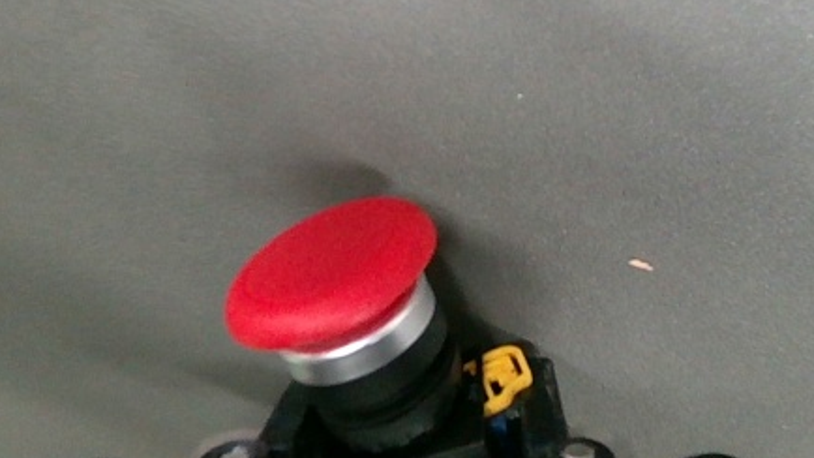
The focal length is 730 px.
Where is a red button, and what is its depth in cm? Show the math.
Location: (329, 278)
Endpoints: (230, 330), (434, 227)
Size in pixels = √((434 - 230)² + (330 - 227)²) = 229 px
Real size ≈ 3.8 cm
Distance from the camera = focal length × real size / size in pixels = 730 × 3.8 / 229 = 12.1 cm
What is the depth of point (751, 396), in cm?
15.8
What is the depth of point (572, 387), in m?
0.158
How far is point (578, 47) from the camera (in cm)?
13.4
